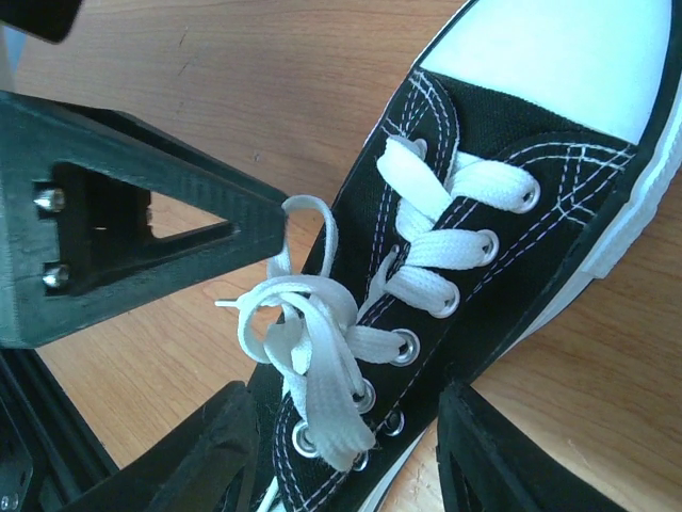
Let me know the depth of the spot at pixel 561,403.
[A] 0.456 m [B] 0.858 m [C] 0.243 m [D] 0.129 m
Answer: [D]
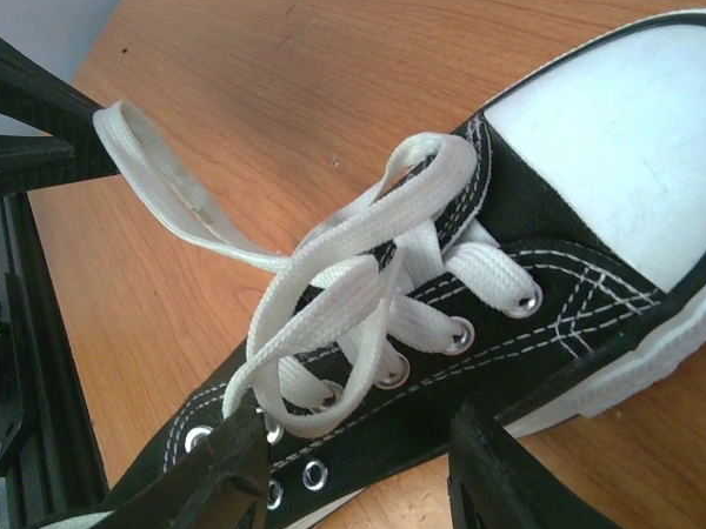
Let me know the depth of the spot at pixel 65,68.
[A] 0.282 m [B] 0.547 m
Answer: [B]
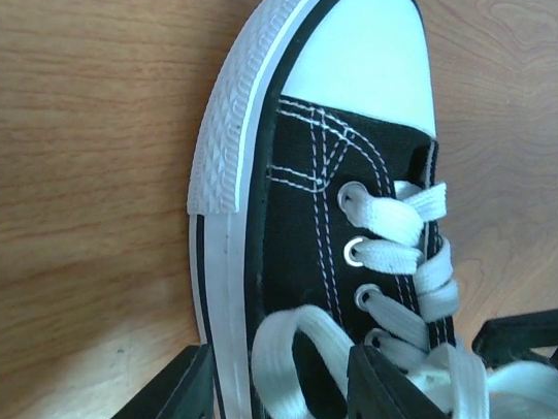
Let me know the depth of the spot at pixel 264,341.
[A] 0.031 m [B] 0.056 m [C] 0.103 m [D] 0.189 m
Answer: [C]
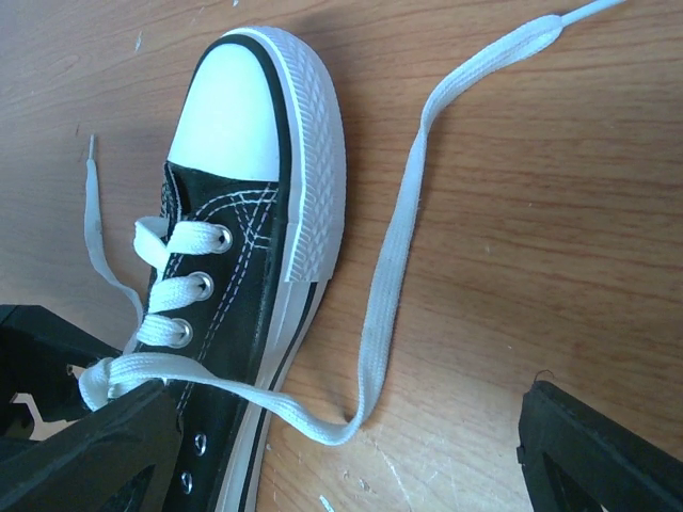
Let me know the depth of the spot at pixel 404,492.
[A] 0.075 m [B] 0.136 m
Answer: [B]
